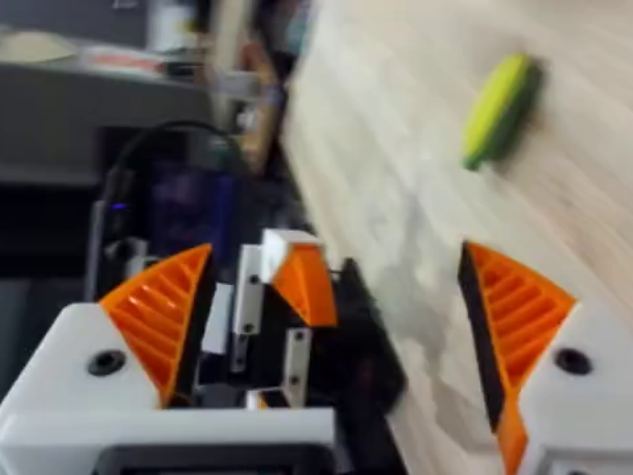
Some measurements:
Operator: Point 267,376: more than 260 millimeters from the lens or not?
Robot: yes
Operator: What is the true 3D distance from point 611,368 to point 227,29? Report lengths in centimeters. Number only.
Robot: 243.7
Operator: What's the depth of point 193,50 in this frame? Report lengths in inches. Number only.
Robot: 165.0
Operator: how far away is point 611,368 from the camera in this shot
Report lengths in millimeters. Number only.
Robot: 160
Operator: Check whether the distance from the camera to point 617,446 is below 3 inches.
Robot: no
